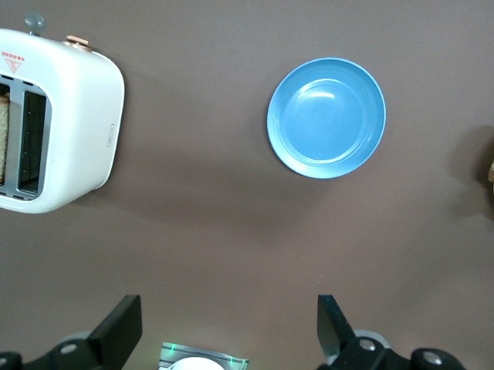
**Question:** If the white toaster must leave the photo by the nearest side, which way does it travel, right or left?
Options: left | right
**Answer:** left

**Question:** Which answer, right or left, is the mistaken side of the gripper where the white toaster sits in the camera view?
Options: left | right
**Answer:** right

